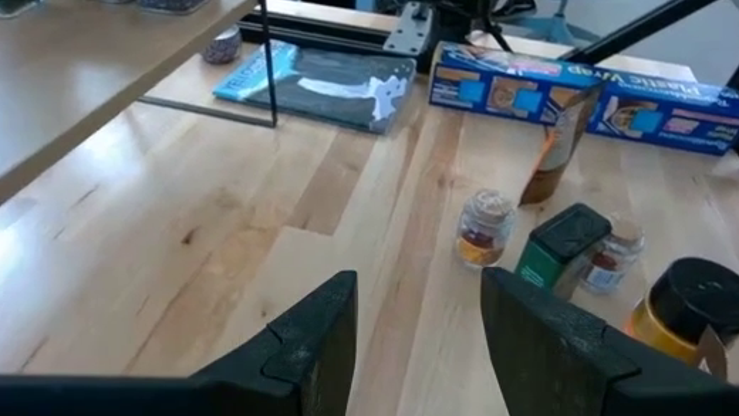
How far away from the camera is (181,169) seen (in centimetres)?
45.4

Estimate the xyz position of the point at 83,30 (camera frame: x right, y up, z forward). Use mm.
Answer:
(-211, 131, 337)

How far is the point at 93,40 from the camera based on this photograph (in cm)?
32.6

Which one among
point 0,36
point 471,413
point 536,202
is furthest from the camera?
point 536,202

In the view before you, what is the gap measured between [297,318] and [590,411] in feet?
0.150

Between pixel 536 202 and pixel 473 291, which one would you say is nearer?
pixel 473 291

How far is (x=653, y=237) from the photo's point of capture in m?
0.420

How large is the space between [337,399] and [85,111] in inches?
10.10

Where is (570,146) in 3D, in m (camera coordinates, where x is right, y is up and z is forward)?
(0.183, 0.056, 0.416)

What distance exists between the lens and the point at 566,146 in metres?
0.408

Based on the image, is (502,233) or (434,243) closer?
(502,233)

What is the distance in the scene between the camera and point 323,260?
14.94 inches

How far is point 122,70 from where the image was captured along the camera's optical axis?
0.979ft

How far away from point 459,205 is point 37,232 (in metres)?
0.369

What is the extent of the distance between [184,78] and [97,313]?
350 millimetres

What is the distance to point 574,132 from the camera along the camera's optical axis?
408 mm

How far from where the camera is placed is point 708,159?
518 mm

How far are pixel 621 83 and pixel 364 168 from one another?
12.21 inches

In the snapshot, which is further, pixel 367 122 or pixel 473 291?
pixel 367 122

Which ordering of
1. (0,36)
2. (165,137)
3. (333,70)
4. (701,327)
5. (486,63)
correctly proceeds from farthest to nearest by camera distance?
(333,70) > (486,63) > (165,137) > (0,36) > (701,327)

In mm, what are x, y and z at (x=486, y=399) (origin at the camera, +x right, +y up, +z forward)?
(77, -126, 301)

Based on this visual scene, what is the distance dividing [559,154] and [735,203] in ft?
0.715

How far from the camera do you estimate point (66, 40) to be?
324mm
